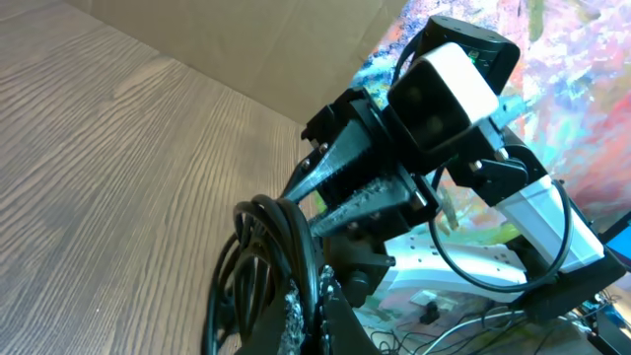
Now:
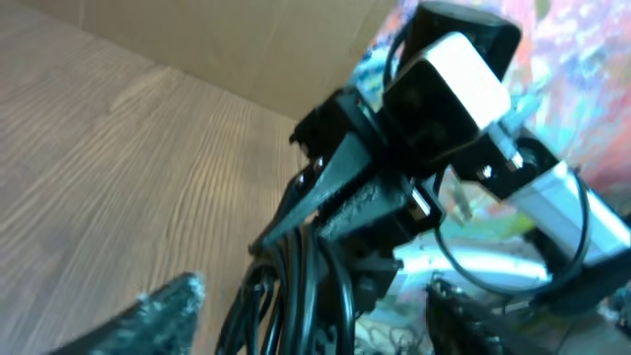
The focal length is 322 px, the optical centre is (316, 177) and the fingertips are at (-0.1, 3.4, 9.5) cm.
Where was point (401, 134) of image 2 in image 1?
[403, 128]
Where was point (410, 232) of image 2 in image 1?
[409, 223]
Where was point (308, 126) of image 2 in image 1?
[320, 121]
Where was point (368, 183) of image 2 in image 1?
[376, 178]
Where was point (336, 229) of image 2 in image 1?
[346, 212]
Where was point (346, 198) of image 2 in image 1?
[357, 188]
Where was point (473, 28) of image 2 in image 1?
[478, 43]
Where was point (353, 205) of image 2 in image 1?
[362, 193]
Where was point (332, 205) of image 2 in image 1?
[342, 189]
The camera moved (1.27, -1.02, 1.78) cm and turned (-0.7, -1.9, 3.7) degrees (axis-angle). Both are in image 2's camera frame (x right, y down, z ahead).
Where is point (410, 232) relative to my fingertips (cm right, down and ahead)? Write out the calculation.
Same point in image 1: (409, 223)
Lens distortion: small
Without the rotation = (409, 223) rotated by (0.7, 1.9, -3.7) degrees = (423, 213)
Shift in y = 213 - 232 = -19 px
Pixels from centre = 213 - 177 = 36 px
Depth = (focal length · move down - pixels from centre · move ahead) / shift = (322 · (-1.02) - 36 · 1.78) / (-19) = (-328.44 - 64.08) / (-19) = -392.52 / (-19) = 20.7 cm
Right of the camera = (x - centre x) · depth / focal length = (410 - 316) · 20.7 / 322 = 6.0 cm
Down from the camera = (y - centre y) · depth / focal length = (232 - 177) · 20.7 / 322 = 3.5 cm
From the fingertips = (right, down, depth) - fingertips = (6.0, 3.5, 20.7) - (-0.1, 3.4, 9.5) = (6.1, 0.1, 11.2) cm
Would closing now pinch that exact spot? no
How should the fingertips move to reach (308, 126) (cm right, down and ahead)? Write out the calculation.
Same point in image 1: (320, 121)
Lens distortion: small
Without the rotation = (320, 121) rotated by (0.7, 1.9, -3.7) degrees = (327, 116)
Shift in x = 327 - 308 = 19 px
Pixels from centre = 327 - 316 = 11 px
Depth = (focal length · move right - pixels from centre · move ahead) / shift = (322 · 1.27 - 11 · 1.78) / 19 = (408.94 - 19.58) / 19 = 389.36 / 19 = 20.5 cm
Right of the camera = (x - centre x) · depth / focal length = (308 - 316) · 20.5 / 322 = -0.5 cm
Down from the camera = (y - centre y) · depth / focal length = (126 - 177) · 20.5 / 322 = -3.2 cm
From the fingertips = (right, down, depth) - fingertips = (-0.5, -3.2, 20.5) - (-0.1, 3.4, 9.5) = (-0.4, -6.6, 11.0) cm
Would closing now pinch that exact spot? no
